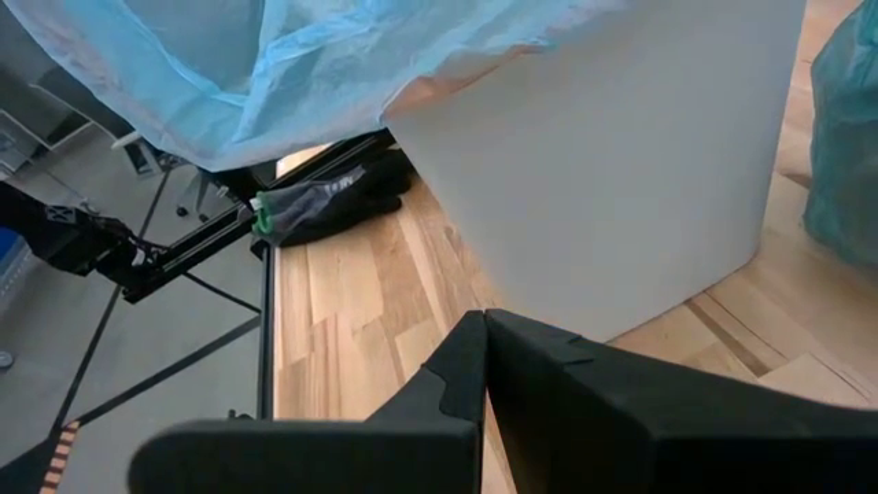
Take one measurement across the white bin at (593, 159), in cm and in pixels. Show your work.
True size ≈ 18.1 cm
Edge pixels: (470, 244), (786, 90)
Size in pixels = sqrt((786 - 470)^2 + (244 - 90)^2) = 352 px
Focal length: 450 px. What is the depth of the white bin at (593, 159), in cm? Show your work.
Depth = focal length * true size / size in pixels = 450 * 18.1 / 352 = 23.1 cm
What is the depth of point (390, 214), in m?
0.565
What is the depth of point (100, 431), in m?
1.956
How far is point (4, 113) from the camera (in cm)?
409.4
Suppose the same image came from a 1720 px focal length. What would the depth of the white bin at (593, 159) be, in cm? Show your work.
Depth = focal length * true size / size in pixels = 1720 * 18.1 / 352 = 88.4 cm
